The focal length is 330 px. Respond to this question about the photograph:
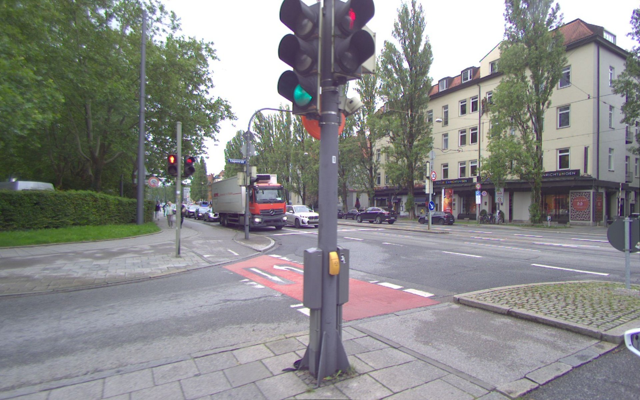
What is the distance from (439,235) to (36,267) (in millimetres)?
15456

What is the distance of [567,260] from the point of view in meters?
9.26

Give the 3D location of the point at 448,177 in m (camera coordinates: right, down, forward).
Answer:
(17.77, -3.36, 46.25)

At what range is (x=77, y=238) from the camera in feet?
38.5

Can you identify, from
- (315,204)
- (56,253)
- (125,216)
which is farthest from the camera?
(125,216)

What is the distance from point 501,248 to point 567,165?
30219mm

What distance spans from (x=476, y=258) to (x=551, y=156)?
33705 millimetres

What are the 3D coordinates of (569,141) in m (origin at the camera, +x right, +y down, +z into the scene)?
(25.69, -6.09, 34.15)

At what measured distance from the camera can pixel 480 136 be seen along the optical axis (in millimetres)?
41978

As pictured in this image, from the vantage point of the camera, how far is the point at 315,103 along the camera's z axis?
2.83 m

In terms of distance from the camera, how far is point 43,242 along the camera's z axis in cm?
1077

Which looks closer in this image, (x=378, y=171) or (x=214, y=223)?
(x=214, y=223)

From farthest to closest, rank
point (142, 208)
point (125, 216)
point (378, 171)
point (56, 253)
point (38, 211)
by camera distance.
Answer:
1. point (378, 171)
2. point (142, 208)
3. point (125, 216)
4. point (38, 211)
5. point (56, 253)

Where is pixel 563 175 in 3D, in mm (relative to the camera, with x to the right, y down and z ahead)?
(24513, -2651, 33421)

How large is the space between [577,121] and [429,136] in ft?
53.6

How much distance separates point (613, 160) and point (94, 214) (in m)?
47.2

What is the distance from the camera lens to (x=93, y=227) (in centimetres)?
1444

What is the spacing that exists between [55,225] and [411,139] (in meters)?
40.9

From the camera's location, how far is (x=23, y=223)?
1440 centimetres

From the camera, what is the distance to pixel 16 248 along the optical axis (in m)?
9.68

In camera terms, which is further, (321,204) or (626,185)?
(626,185)

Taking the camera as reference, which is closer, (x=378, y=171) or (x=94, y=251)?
(x=94, y=251)

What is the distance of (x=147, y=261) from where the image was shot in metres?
8.45
